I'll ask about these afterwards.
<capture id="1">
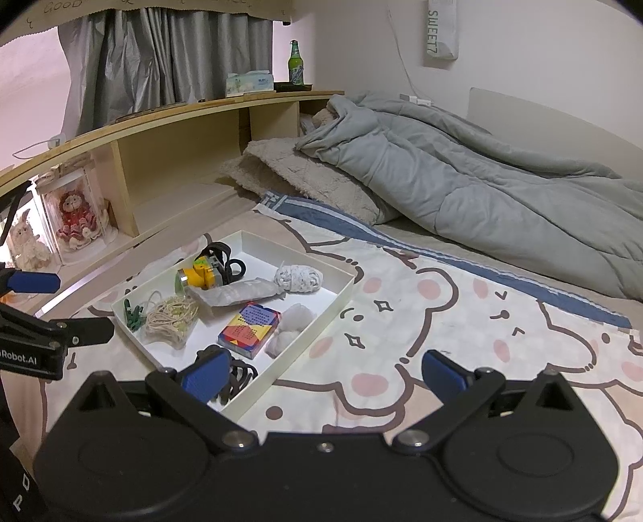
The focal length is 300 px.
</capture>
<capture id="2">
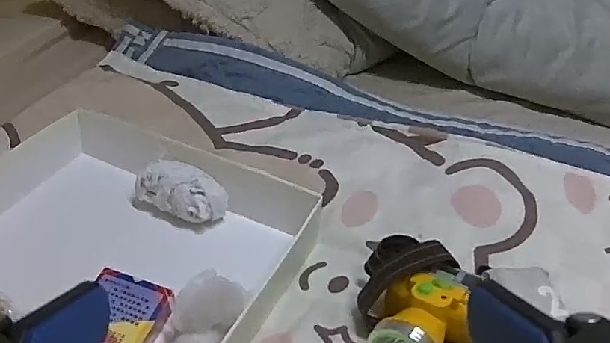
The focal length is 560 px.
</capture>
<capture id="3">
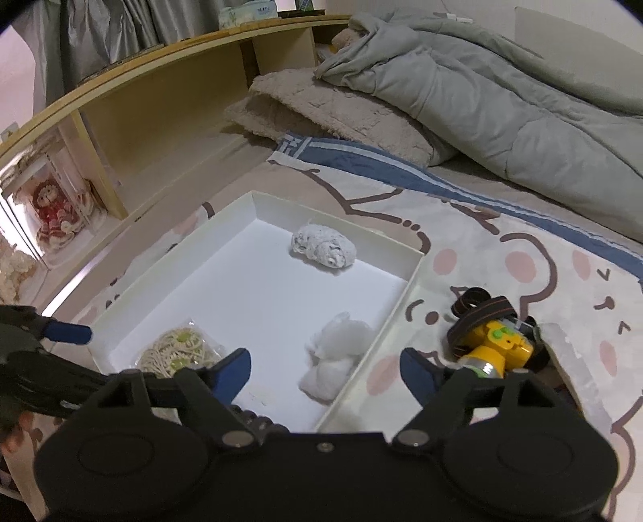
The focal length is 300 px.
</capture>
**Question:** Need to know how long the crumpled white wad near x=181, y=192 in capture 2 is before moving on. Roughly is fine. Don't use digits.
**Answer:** eight centimetres

